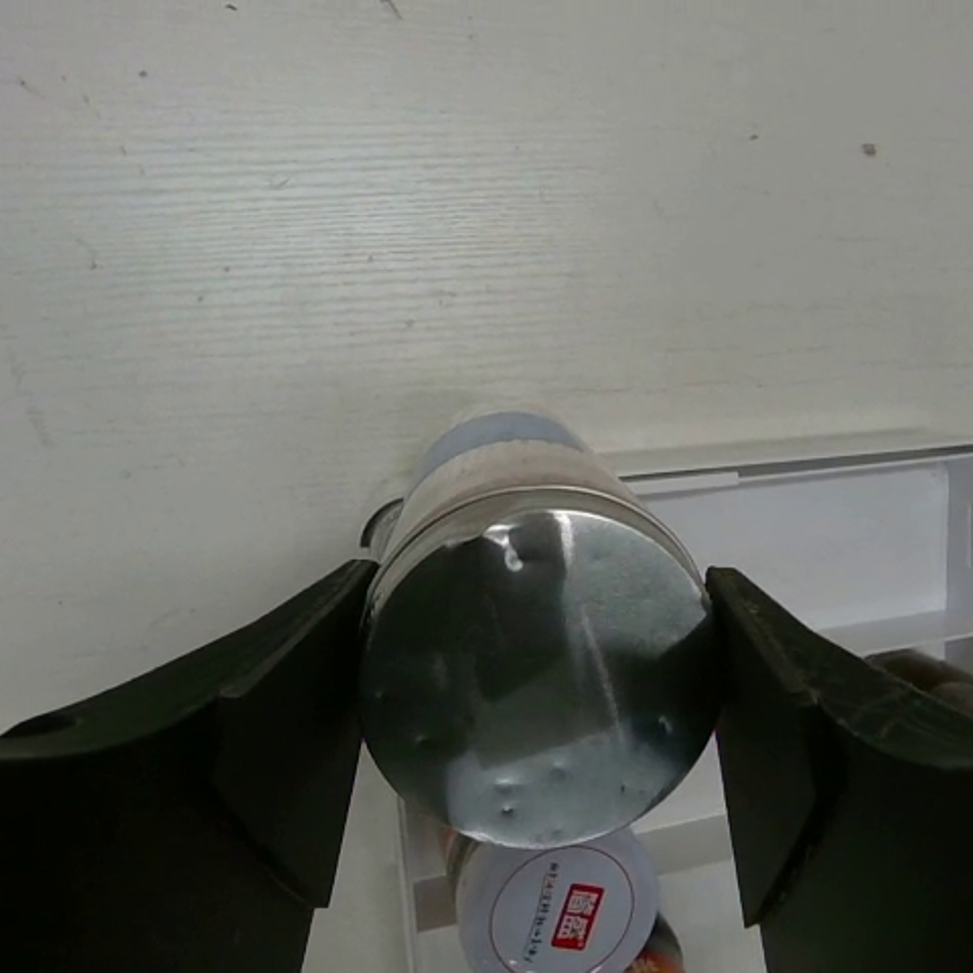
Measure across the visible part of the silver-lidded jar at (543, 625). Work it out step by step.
Real size ≈ 5.6 cm
Opposite edges: (389, 780), (651, 517)
Size in the image = √((651 - 389)² + (780 - 517)²) = 371 px
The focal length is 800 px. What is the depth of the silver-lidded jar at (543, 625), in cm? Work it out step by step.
Distance = focal length · real size / size in the image = 800 · 5.6 / 371 = 12.1 cm
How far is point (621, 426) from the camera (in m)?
0.328
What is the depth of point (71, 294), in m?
0.270
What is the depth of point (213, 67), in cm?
27.2
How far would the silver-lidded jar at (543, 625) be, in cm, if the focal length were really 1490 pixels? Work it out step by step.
Distance = focal length · real size / size in the image = 1490 · 5.6 / 371 = 22.5 cm
